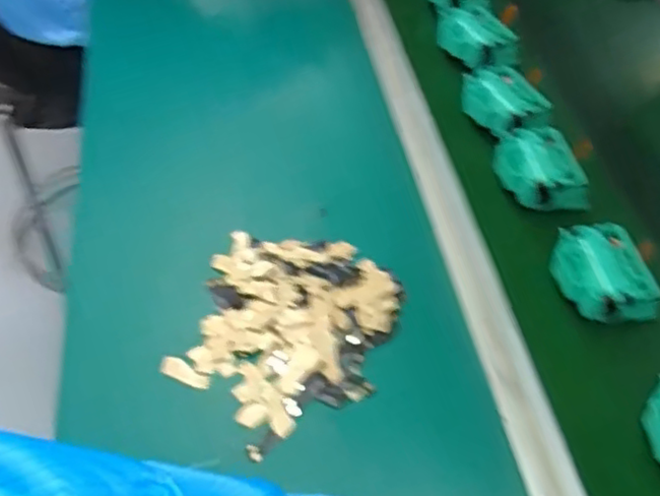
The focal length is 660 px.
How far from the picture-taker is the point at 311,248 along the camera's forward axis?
54.5cm

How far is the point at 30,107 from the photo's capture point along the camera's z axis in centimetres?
103.0

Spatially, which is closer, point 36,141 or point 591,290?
point 591,290

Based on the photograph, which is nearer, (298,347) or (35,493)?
(35,493)

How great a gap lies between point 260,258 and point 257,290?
0.030 metres

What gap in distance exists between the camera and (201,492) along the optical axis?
1.029 ft

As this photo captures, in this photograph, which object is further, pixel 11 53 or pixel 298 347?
pixel 11 53

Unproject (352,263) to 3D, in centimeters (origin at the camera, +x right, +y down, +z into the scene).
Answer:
(1.9, 1.3, 53.8)

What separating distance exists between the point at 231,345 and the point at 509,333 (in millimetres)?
270

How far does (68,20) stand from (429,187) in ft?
1.830

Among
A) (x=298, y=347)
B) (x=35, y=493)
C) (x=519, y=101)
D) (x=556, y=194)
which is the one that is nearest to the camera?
(x=35, y=493)

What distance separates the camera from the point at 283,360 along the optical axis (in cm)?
47.6

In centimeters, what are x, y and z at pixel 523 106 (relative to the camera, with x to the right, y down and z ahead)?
(19.2, -14.0, 64.1)

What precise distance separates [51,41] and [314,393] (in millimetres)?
708

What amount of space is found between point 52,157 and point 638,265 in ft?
4.362

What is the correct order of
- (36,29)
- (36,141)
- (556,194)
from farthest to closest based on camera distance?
(36,141) > (36,29) > (556,194)

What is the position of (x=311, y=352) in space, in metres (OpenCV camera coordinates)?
(-0.013, 0.075, 0.478)

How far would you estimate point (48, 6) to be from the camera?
34.89 inches

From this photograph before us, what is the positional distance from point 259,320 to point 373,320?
85 millimetres

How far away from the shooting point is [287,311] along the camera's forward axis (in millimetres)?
491

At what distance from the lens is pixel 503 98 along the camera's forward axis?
65.1cm

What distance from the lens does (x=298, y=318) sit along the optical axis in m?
0.489

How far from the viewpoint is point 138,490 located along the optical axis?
10.35 inches
